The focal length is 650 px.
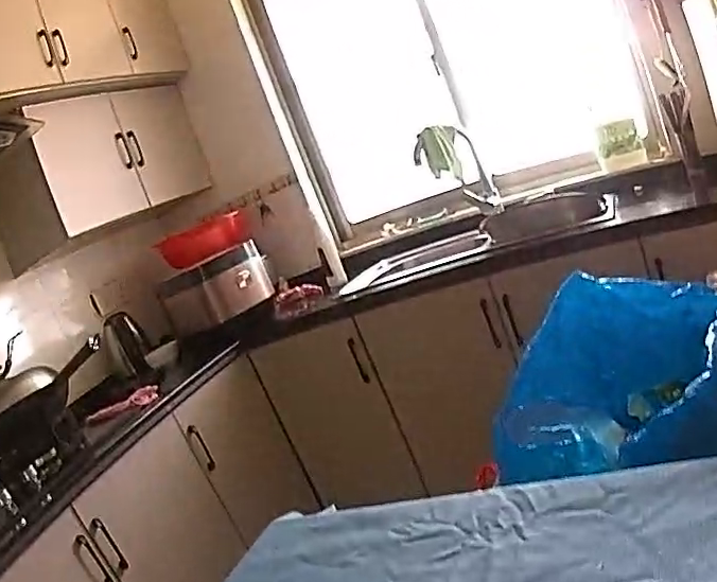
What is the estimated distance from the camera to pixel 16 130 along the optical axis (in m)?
1.420

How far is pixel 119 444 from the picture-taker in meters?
1.350

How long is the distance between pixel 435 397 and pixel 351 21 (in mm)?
1337

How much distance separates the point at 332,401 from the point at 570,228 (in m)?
0.792

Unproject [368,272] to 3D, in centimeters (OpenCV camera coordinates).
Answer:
(2.9, -5.4, 197.2)

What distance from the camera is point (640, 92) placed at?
1835 millimetres

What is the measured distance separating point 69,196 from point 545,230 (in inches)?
50.73

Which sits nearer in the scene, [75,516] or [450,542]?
[450,542]

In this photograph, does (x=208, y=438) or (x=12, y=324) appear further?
(x=12, y=324)

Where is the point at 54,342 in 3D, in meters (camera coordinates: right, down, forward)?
(-0.959, 0.102, 1.901)

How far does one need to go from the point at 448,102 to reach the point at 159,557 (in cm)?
161.0

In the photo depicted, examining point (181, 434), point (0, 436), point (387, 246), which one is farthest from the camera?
point (387, 246)

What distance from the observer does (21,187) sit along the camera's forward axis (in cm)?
170.8

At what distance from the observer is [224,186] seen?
2.349 metres

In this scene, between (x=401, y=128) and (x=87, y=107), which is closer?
(x=87, y=107)

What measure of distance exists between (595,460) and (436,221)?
1.446 metres

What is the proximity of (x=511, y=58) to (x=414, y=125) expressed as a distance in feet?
1.303

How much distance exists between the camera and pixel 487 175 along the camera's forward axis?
190.4 cm

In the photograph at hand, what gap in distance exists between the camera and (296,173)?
2245 mm

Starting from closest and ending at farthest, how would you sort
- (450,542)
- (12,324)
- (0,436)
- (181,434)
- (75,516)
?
(450,542), (75,516), (0,436), (181,434), (12,324)

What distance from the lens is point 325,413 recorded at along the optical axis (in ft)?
5.975

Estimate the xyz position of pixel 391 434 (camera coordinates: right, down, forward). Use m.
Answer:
(0.091, 0.393, 1.760)

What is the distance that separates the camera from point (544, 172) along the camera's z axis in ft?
6.686
